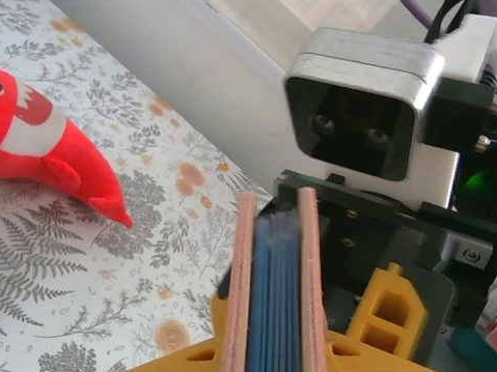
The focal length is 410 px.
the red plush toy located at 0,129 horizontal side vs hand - left
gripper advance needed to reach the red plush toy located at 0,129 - 26 centimeters
